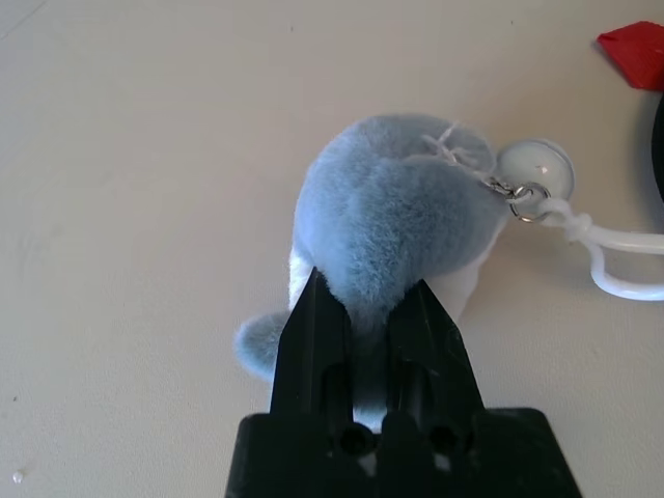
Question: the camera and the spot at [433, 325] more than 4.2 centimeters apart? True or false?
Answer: true

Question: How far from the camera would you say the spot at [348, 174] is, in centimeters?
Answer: 11 centimeters

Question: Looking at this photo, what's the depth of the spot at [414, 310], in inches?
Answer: 4 inches

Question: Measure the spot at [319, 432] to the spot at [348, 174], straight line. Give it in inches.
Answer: 3 inches

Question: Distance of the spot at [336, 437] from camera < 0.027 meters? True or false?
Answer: false

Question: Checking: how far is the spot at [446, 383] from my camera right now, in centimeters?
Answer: 7 centimeters

